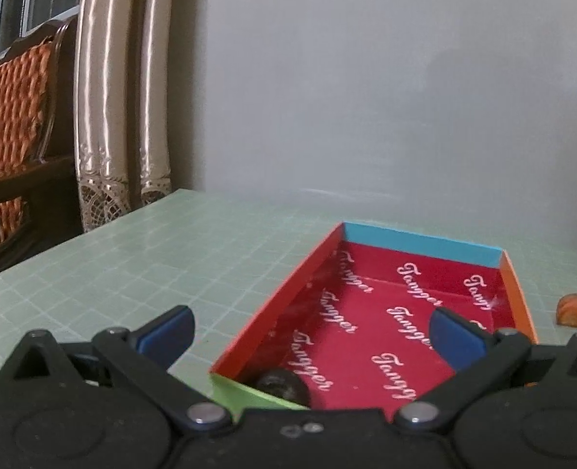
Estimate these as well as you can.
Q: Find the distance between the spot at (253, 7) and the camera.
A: 21.4 in
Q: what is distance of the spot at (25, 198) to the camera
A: 24.1 in
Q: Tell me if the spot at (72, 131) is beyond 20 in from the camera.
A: Yes
